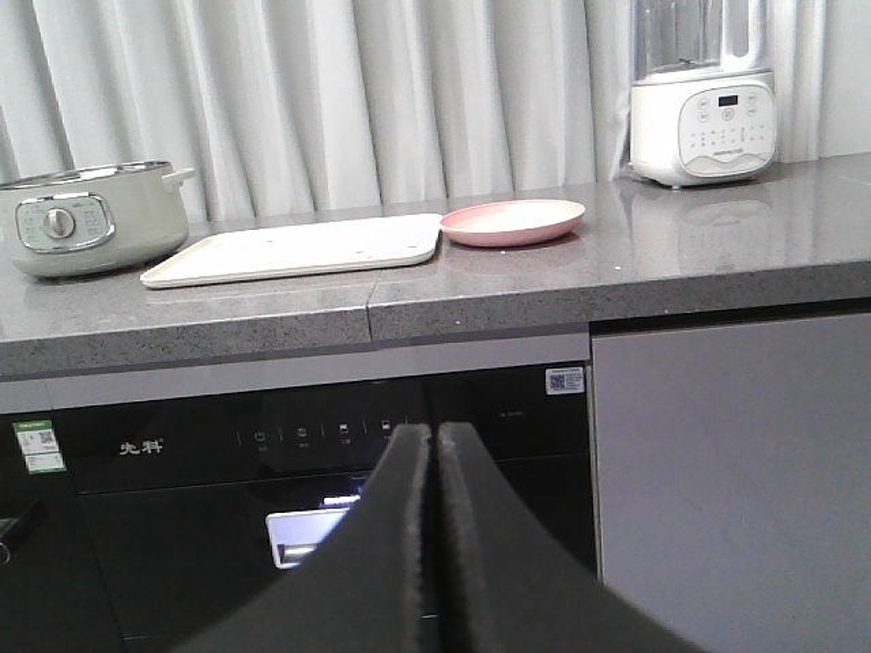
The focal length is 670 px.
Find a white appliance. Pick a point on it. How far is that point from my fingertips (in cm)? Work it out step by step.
Where the fingertips would meet: pixel (436, 473), depth ≈ 12.0 cm
White appliance: pixel (702, 87), depth ≈ 102.5 cm
Forward = object depth − fingertip depth = 102.5 − 12.0 = 90.5 cm
Right of the fingertips ≈ 40.3 cm
Down from the fingertips ≈ -35.9 cm
Distance = √(forward² + right² + down²) = √(90.5² + 40.3² + (-35.9)²) = 105.4 cm
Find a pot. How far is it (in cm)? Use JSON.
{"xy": [83, 221], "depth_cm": 90.4}
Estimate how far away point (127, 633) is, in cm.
85.5
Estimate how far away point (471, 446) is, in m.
0.107
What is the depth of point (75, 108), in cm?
127.9
